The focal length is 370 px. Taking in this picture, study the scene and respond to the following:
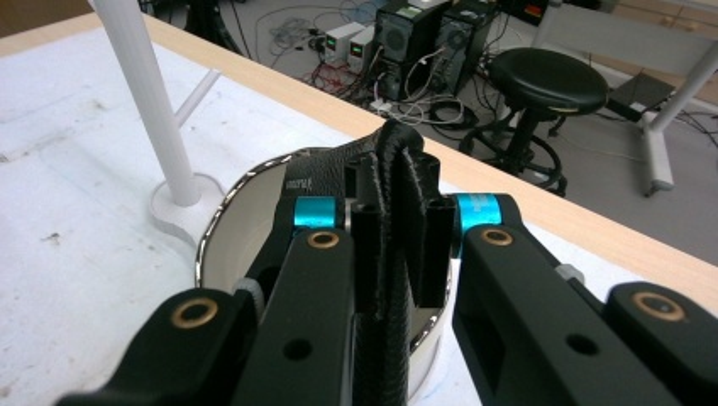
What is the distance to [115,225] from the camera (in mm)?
291

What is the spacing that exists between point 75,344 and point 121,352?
3.0 centimetres

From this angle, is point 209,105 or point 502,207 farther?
point 209,105

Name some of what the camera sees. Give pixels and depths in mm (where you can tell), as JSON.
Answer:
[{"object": "white post", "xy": [148, 93], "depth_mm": 226}, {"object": "tabletop", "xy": [77, 220], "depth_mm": 291}, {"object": "black leather wallet", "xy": [392, 168]}, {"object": "white bowl", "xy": [237, 235], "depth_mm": 207}]

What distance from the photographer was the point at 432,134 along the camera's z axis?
4.945 feet

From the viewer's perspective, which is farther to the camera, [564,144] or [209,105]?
[564,144]

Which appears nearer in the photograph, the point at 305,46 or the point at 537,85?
the point at 537,85

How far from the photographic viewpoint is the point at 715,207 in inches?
52.55

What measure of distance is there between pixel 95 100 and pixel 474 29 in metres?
1.462

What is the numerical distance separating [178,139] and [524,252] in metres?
0.248

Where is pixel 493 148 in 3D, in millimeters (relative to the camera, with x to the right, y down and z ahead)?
(466, -188, 1269)

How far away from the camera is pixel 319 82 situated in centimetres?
175.9

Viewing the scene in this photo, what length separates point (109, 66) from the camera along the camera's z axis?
44.7 cm

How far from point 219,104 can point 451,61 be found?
1408mm

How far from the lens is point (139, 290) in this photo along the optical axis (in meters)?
0.257

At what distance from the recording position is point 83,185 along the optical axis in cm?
31.7

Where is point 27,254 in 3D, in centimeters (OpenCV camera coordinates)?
(-24.3, 3.8, 26.8)

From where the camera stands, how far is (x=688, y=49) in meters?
1.371
